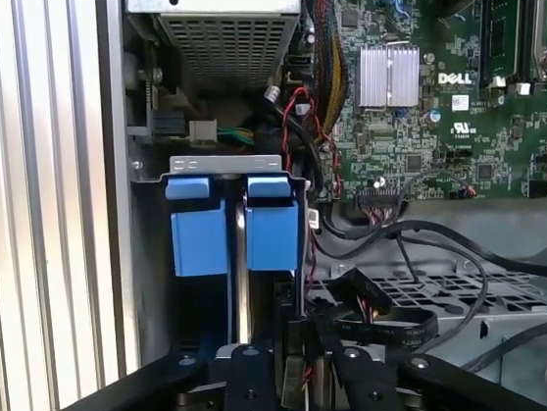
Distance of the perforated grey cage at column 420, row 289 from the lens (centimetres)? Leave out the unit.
28.1
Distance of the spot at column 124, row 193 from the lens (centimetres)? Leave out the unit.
14.0
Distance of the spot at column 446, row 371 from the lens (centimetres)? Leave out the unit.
9.4
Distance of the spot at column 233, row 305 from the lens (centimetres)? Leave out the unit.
17.2
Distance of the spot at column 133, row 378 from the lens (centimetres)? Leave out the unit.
9.1
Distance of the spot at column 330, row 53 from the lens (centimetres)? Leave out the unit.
22.0
